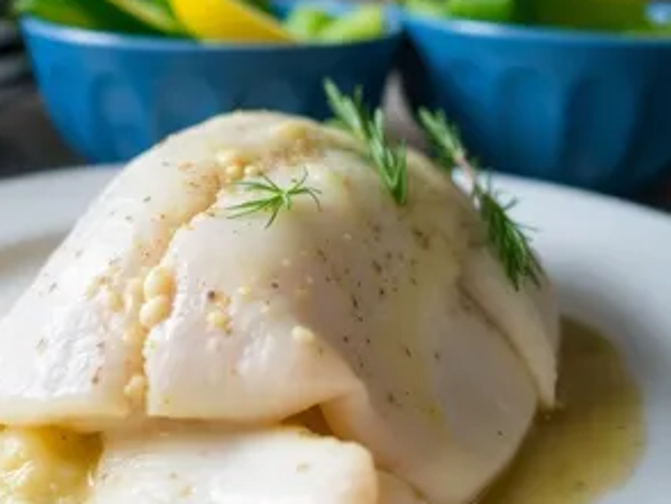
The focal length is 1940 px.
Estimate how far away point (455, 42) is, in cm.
72.3
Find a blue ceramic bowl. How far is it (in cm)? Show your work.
Location: (190, 78)
Endpoints: (44, 92), (391, 60)
Apparent size = √((391 - 44)² + (92 - 60)²) = 348 px
Physical size ≈ 12.8 cm
Depth = focal length × physical size / apparent size = 1940 × 12.8 / 348 = 71.4 cm
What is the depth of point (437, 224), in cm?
61.2
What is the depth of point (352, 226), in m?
0.584
